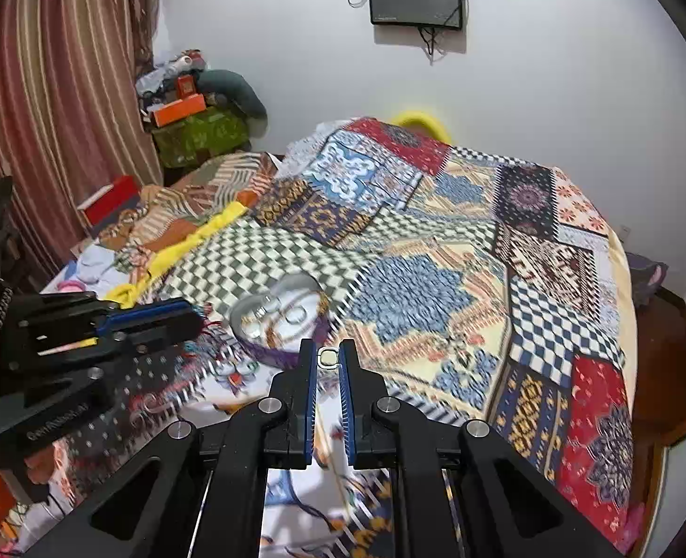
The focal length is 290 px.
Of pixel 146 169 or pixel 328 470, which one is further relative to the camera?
pixel 146 169

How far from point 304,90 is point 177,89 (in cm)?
67.3

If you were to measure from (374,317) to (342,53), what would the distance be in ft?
4.483

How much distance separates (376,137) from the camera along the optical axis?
0.611 metres

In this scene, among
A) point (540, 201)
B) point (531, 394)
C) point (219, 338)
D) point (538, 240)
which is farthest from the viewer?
point (540, 201)

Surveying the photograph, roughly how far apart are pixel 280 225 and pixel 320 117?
3.980 ft

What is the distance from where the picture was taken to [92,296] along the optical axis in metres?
0.126

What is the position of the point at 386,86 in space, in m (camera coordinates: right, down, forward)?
(0.219, -0.895, 1.133)

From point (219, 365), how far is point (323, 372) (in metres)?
0.108

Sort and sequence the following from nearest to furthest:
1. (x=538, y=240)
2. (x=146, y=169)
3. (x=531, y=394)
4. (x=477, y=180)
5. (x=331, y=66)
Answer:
(x=531, y=394)
(x=538, y=240)
(x=477, y=180)
(x=331, y=66)
(x=146, y=169)

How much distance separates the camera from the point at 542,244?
1.494 feet

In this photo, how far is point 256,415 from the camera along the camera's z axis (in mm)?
71

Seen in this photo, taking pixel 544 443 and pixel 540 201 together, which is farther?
pixel 540 201

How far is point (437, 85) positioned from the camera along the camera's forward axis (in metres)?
1.031

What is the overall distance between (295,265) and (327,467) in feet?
0.814

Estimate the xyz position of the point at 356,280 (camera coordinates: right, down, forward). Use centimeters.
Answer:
(1.5, 0.2, 32.4)

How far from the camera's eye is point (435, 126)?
3.786 feet

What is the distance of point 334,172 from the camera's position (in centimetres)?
53.4

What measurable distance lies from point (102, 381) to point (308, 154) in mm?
581

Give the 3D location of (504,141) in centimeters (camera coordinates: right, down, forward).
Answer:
(74.9, -61.8, 106.7)

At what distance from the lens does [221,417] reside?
0.215m

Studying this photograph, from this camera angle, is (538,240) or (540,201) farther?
(540,201)

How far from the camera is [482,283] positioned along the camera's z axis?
29.0cm
